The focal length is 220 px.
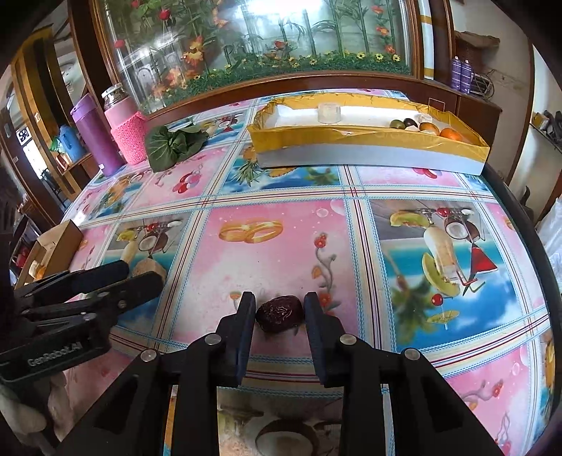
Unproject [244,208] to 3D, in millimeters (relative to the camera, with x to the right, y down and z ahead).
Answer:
(-30, -30, 194)

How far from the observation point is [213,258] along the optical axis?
0.165m

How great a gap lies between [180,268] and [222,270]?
0.132ft

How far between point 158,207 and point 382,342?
0.259 m

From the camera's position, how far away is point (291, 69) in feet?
2.880

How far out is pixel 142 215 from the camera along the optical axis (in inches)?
8.96

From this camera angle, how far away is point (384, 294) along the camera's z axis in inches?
4.78

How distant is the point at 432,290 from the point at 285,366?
106 mm

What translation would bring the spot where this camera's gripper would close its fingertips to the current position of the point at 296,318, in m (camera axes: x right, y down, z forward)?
(0.010, 0.008, -0.010)

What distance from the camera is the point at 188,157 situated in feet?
1.000

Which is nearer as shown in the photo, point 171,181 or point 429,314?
point 429,314

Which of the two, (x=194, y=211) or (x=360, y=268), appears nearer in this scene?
(x=360, y=268)

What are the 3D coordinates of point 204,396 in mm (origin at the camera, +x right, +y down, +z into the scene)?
(-22, 46, 50)

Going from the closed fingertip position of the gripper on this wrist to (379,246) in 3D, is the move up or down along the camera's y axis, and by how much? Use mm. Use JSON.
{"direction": "up", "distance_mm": 33}

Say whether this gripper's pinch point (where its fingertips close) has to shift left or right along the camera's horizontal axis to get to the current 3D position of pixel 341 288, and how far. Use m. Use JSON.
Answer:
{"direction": "right", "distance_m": 0.039}

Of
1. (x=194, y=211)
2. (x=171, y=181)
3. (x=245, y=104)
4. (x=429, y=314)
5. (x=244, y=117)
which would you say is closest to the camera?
(x=429, y=314)

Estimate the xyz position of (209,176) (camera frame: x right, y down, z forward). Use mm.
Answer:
(-83, -81, 247)

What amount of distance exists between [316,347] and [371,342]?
0.046m

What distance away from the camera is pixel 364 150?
0.191m

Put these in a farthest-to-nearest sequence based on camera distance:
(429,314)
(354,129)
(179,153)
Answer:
1. (179,153)
2. (354,129)
3. (429,314)

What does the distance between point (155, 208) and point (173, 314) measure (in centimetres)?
14.9

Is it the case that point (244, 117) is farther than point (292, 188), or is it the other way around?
point (244, 117)

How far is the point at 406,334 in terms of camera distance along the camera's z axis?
0.102m

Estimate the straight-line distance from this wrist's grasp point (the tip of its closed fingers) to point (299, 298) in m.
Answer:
0.013

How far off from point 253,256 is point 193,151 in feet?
0.814

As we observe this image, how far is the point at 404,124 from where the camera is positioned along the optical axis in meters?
0.237

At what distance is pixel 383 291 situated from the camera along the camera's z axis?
4.85 inches
